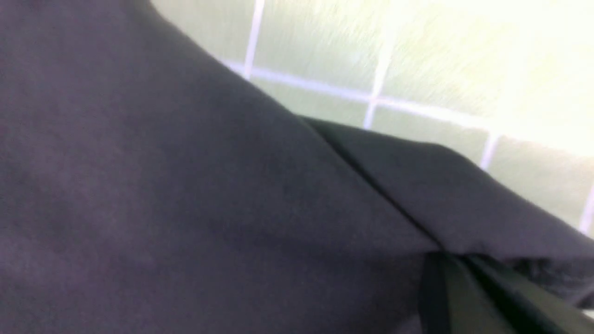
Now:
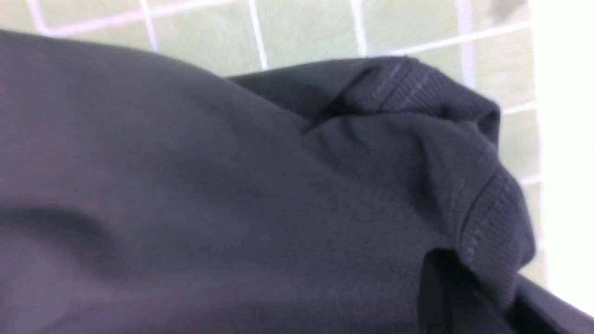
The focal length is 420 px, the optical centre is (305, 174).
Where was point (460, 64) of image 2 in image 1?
out of view
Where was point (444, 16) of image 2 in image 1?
out of view
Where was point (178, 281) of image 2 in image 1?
out of view
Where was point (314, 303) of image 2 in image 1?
out of view
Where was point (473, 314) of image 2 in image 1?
on the gripper
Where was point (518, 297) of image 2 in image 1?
on the gripper
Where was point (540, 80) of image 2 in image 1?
out of view
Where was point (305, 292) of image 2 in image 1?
out of view
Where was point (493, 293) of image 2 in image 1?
on the gripper
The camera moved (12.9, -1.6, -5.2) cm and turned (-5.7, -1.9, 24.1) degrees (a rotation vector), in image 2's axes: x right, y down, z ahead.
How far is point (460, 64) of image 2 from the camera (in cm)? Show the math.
Same point in image 1: out of view, so can't triangulate
Depth by eye ≈ 21.2 cm
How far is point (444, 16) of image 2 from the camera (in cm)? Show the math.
Same point in image 1: out of view, so can't triangulate
Depth by eye ≈ 20.5 cm
